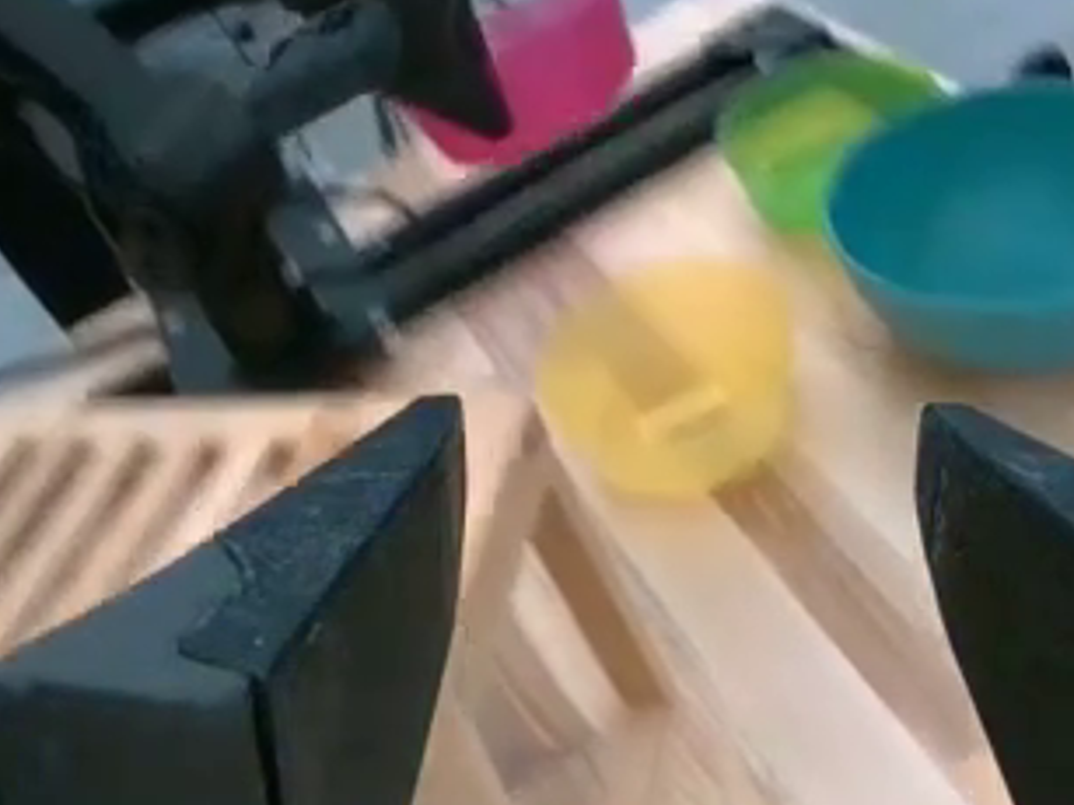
I'm curious how wide the yellow bowl at (x=666, y=369) is. Tell me briefly.
Looks like 128mm.
how far away is the yellow bowl at (x=666, y=369) from the camera in this shot
Tell me briefly.
It's about 572mm away.
What is the distance between the camera and the large blue bowl at (x=1009, y=208)? Tell me briefly.
Somewhere near 547mm.
